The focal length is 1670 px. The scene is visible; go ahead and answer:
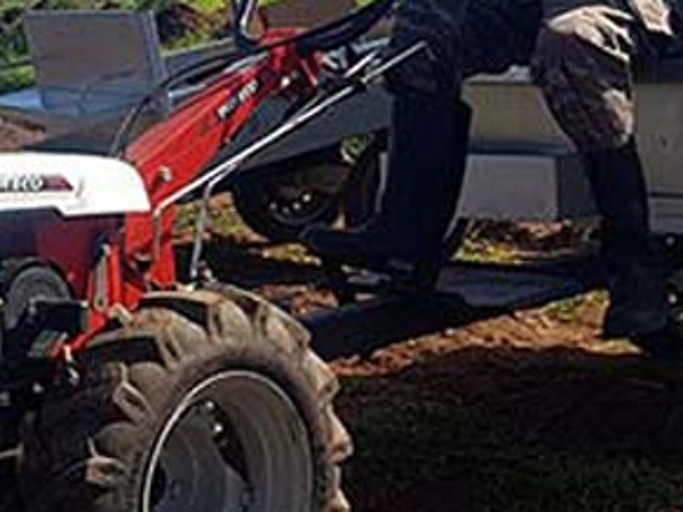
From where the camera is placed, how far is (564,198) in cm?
534

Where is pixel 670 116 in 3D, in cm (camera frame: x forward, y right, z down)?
(524, 104, -44)

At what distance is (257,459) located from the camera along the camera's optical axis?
3.72m

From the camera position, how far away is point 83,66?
25.4 ft

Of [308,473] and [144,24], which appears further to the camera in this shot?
[144,24]

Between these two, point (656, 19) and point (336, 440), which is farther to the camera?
point (656, 19)

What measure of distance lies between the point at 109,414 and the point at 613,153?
6.27 ft

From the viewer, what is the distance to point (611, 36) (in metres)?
4.45

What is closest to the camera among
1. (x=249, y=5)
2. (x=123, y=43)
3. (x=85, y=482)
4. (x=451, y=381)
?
(x=85, y=482)

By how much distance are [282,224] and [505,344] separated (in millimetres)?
2455

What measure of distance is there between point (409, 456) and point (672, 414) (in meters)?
1.02

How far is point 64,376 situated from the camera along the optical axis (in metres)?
3.36

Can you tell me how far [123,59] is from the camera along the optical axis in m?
7.46

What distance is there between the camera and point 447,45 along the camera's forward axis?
4.76 meters

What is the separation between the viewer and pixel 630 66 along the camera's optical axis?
15.3 feet

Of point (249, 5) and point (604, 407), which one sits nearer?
point (249, 5)

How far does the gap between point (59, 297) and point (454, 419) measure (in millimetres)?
2515

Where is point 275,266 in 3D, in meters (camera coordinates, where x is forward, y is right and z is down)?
(8.69, -0.34, 0.05)

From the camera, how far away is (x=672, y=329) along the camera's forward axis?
6.30 meters

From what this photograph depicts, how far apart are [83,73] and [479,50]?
10.9ft

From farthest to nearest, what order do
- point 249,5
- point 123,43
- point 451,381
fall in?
point 123,43, point 451,381, point 249,5

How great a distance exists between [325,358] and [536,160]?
1277 millimetres

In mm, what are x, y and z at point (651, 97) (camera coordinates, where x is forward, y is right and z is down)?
(5244, 986, -503)
